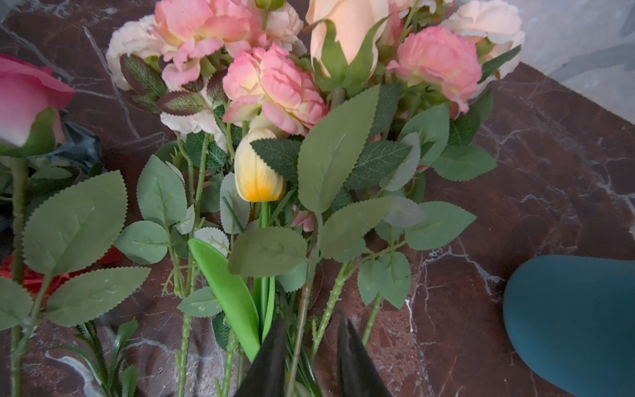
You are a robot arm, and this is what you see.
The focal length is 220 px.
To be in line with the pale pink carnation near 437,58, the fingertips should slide 87 millimeters right.
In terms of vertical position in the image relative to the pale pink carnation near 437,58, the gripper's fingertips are further down.
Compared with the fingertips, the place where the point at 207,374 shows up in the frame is lower.
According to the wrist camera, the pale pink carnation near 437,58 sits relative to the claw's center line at 101 millimeters up.
